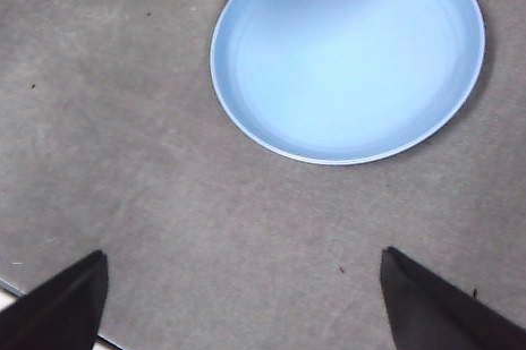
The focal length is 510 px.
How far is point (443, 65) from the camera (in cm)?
37.8
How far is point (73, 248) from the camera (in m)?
0.392
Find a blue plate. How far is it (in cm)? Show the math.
Location: (346, 54)
Endpoints: (211, 49), (483, 49)
Size in pixels = 483 - 211 = 272 px
Real size: about 19.9 cm
Depth = focal length * real size / size in pixels = 510 * 19.9 / 272 = 37.3 cm
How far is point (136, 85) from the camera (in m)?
0.439
